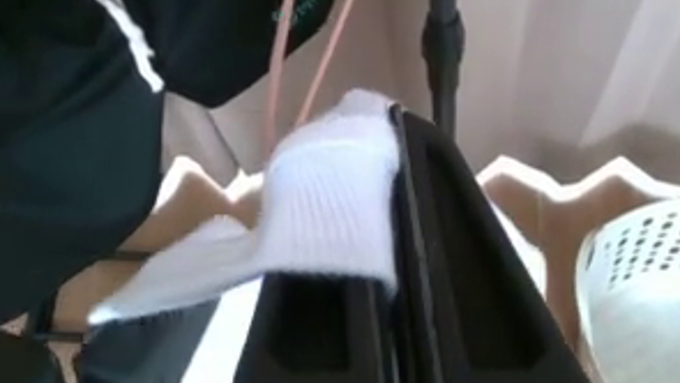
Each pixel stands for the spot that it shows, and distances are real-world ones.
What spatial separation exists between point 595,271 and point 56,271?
73.2 cm

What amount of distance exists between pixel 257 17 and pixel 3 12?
11.47 inches

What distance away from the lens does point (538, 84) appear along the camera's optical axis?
1.154 metres

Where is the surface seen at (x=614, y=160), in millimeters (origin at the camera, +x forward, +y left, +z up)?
(1325, -478, 55)

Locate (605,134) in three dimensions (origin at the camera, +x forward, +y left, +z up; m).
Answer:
(1.239, -0.433, 0.093)

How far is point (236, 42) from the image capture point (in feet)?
2.547

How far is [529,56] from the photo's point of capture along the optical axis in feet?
3.626

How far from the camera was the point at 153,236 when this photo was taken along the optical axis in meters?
1.474

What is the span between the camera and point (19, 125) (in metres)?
0.654

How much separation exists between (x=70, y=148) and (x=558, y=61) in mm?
698

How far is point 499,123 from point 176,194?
25.78 inches

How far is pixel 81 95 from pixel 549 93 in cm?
74.1

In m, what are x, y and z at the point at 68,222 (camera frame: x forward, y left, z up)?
(0.735, 0.269, -0.030)

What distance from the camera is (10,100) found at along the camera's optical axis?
601 millimetres

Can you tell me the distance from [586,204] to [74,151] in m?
1.005

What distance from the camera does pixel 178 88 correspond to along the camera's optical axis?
77.6cm

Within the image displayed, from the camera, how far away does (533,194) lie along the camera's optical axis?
4.733 ft

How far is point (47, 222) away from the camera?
71.9cm
